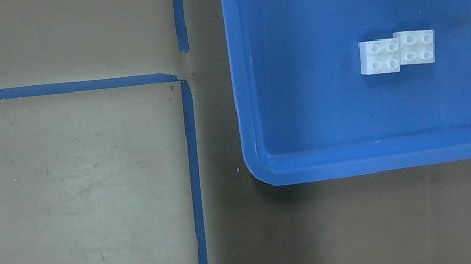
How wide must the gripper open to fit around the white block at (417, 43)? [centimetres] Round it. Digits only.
3

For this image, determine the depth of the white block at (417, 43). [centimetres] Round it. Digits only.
46

